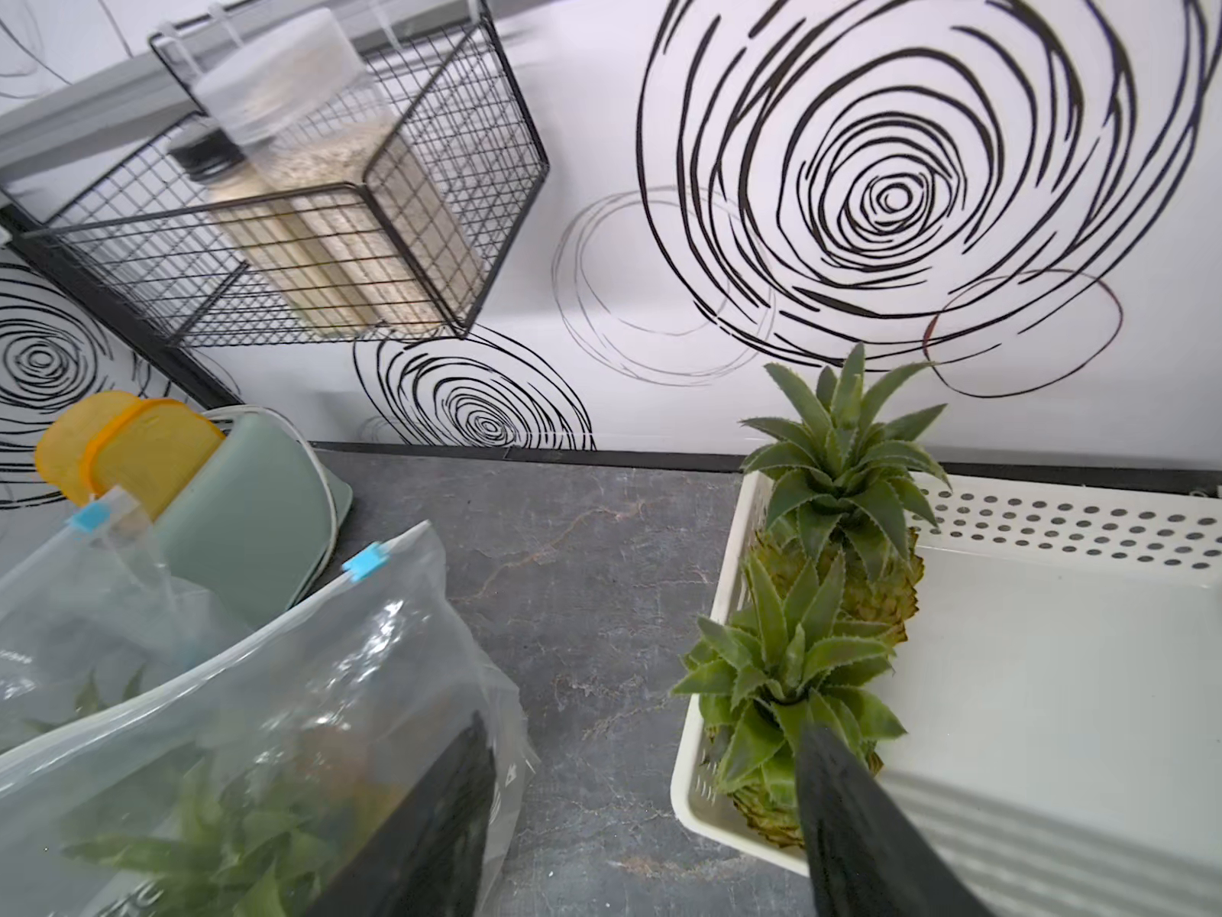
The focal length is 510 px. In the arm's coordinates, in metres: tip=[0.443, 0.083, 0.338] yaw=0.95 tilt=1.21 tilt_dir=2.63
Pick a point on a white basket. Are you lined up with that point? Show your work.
White basket: at (1115, 769)
Where the gripper would land if lowered vertically: (789, 892)
Error right in the picture ≈ 0.209 m
Error up in the picture ≈ 0.053 m
Picture right, in the arm's axes = (cos(yaw), sin(yaw)) = (cos(0.95), sin(0.95)) = (0.582, 0.813)
Picture up, in the arm's axes = (-sin(yaw), cos(yaw)) = (-0.813, 0.582)
Move = error right · picture right + error up · picture up = 0.209 · (0.582, 0.813) + 0.053 · (-0.813, 0.582) = (0.079, 0.201) m
Goal = tip + move = (0.443, 0.083) + (0.079, 0.201) = (0.522, 0.284) m
Distance to move = √(0.079² + 0.201²) = 0.216 m
Lined up (within 0.02 m)? 0.216 ≥ 0.02, so no
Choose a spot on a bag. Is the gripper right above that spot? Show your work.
Bag: at (204, 800)
Where the gripper would land if lowered vertically: (789, 892)
Error right in the picture ≈ -0.209 m
Error up in the picture ≈ 0.013 m
Picture right, in the arm's axes = (cos(yaw), sin(yaw)) = (cos(0.95), sin(0.95)) = (0.582, 0.813)
Picture up, in the arm's axes = (-sin(yaw), cos(yaw)) = (-0.813, 0.582)
Move = error right · picture right + error up · picture up = -0.209 · (0.582, 0.813) + 0.013 · (-0.813, 0.582) = (-0.132, -0.162) m
Goal = tip + move = (0.443, 0.083) + (-0.132, -0.162) = (0.311, -0.079) m
Distance to move = √((-0.132)² + (-0.162)²) = 0.209 m
Lined up (within 0.02 m)? 0.209 ≥ 0.02, so no
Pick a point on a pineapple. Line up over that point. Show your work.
Pineapple: at (840, 463)
Where the gripper would land if lowered vertically: (789, 892)
Error right in the picture ≈ 0.067 m
Error up in the picture ≈ 0.147 m
Picture right, in the arm's axes = (cos(yaw), sin(yaw)) = (cos(0.95), sin(0.95)) = (0.582, 0.813)
Picture up, in the arm's axes = (-sin(yaw), cos(yaw)) = (-0.813, 0.582)
Move = error right · picture right + error up · picture up = 0.067 · (0.582, 0.813) + 0.147 · (-0.813, 0.582) = (-0.081, 0.140) m
Goal = tip + move = (0.443, 0.083) + (-0.081, 0.140) = (0.362, 0.223) m
Distance to move = √((-0.081)² + 0.140²) = 0.162 m
Lined up to begin with (within 0.02 m)? 0.162 ≥ 0.02, so no
